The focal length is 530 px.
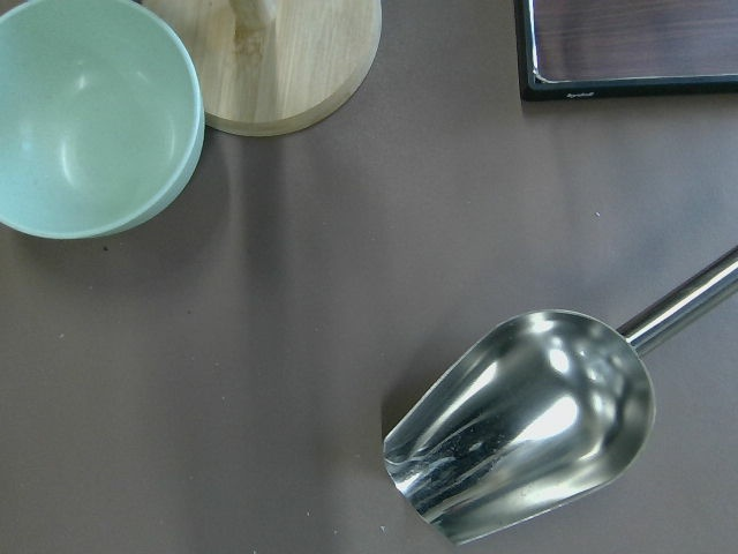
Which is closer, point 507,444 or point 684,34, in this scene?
point 507,444

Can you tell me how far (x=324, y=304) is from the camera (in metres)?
0.322

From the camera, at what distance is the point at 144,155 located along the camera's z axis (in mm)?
327

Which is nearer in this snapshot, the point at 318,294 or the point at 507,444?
the point at 507,444

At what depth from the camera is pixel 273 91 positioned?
0.325m

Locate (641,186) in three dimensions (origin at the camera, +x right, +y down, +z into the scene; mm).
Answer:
(166, -54, 326)

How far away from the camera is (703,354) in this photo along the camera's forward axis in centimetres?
31.5

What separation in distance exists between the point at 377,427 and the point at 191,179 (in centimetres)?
18.9

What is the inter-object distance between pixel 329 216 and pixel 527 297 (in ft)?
0.426

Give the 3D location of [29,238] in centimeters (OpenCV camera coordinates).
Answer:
(-21.1, -2.3, 33.0)

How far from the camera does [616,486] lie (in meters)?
0.310

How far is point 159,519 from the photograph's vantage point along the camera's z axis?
31.2 centimetres

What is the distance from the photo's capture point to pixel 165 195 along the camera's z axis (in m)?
0.275

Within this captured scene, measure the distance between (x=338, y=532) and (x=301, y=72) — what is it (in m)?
0.275

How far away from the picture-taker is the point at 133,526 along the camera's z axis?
0.312m

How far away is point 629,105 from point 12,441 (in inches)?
16.84

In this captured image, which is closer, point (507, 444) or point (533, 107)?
point (507, 444)

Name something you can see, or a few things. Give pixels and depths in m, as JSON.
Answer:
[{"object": "metal scoop", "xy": [525, 421], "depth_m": 0.299}]
